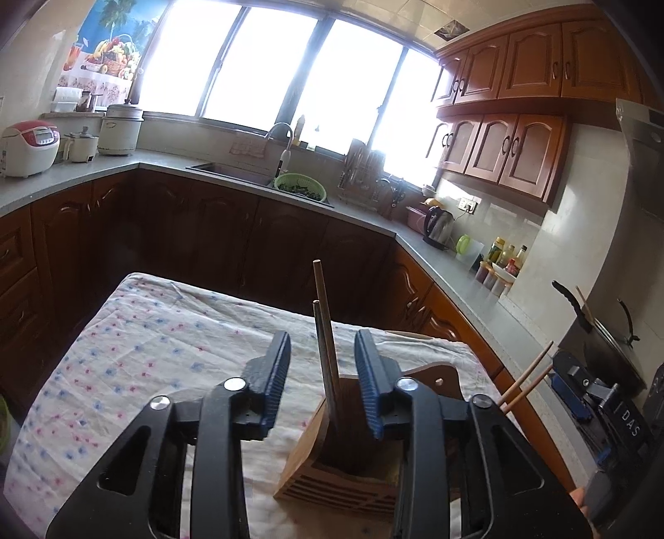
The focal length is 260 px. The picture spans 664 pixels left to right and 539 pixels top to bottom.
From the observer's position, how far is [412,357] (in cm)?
46.3

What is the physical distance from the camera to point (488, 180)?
1.016 m

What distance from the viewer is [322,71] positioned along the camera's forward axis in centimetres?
149.9

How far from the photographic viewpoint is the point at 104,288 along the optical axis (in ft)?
3.259

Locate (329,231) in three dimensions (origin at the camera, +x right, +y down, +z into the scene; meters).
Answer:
(0.051, -0.204, 1.275)

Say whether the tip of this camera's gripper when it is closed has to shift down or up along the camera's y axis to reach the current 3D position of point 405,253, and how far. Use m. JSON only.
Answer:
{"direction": "up", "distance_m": 0.123}

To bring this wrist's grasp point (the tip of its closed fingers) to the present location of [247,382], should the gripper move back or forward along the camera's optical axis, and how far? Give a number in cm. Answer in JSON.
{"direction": "back", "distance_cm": 5.1}

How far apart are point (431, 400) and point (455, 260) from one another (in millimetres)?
1399

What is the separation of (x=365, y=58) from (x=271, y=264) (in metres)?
1.735

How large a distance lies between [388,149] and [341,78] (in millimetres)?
681

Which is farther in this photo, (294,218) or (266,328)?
(294,218)

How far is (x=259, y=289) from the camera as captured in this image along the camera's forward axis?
1.397m

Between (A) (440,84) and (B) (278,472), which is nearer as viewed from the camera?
(B) (278,472)

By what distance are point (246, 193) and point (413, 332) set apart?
3.190 feet

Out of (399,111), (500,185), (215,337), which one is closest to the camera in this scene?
(215,337)

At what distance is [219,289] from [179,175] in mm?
668

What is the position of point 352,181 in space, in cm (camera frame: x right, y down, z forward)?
(21.1, -57.4, 154.3)

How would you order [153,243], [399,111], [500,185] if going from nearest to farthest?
1. [500,185]
2. [153,243]
3. [399,111]

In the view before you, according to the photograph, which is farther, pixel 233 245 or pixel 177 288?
pixel 233 245

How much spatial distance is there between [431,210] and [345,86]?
116.8 centimetres

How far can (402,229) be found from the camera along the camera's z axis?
1499 millimetres

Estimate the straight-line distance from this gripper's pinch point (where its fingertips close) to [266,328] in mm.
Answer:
296

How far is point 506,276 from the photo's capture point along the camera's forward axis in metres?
0.890

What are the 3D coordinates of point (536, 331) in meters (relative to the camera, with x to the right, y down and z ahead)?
(0.786, 0.216, 0.662)

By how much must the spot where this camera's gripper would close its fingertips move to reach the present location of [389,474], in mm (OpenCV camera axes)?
(51, 113, 8)

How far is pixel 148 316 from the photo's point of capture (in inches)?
12.78

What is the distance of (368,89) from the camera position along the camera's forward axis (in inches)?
62.09
